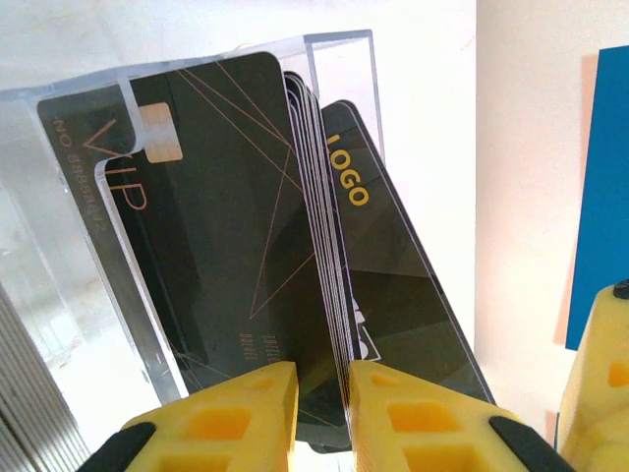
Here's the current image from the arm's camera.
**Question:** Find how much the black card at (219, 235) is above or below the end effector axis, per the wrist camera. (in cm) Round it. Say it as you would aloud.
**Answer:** Three centimetres up

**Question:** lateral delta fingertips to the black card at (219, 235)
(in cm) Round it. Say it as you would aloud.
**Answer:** Two centimetres left

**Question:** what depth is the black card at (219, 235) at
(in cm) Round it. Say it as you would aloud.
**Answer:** Nine centimetres

